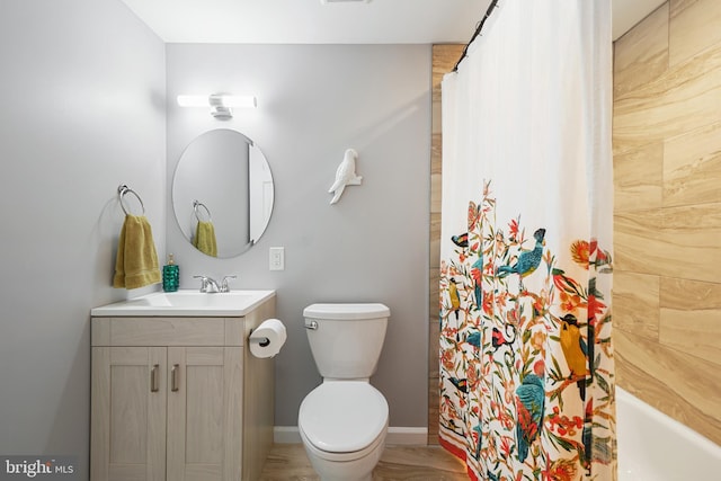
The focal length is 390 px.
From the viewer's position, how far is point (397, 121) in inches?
91.7

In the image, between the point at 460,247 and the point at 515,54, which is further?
the point at 460,247

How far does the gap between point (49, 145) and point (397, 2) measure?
1652mm

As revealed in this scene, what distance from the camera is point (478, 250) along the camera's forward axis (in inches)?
66.4

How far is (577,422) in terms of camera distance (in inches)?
40.2

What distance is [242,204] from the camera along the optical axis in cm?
230

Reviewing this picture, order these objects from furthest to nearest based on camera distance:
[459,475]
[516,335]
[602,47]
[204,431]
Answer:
[459,475] → [204,431] → [516,335] → [602,47]

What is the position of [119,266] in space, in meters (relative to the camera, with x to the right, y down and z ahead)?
(-1.13, 0.12, 1.82)

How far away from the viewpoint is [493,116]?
58.9 inches

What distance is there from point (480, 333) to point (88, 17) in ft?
7.09

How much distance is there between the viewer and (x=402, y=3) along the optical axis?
1.93 metres

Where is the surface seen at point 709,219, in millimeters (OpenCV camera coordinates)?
(1283, -79, 1420)

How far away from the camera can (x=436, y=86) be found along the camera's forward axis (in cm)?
231

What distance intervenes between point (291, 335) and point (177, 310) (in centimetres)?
80

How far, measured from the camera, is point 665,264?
163 centimetres

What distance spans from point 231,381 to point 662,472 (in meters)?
1.77

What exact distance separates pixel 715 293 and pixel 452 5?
1692mm

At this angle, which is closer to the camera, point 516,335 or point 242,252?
point 516,335

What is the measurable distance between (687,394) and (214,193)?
2.47m

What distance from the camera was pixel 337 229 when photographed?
2.33 meters

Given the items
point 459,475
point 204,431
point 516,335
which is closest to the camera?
point 516,335

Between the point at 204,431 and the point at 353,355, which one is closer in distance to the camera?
the point at 204,431

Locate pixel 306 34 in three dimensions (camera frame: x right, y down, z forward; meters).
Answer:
(-0.31, -1.18, 2.21)
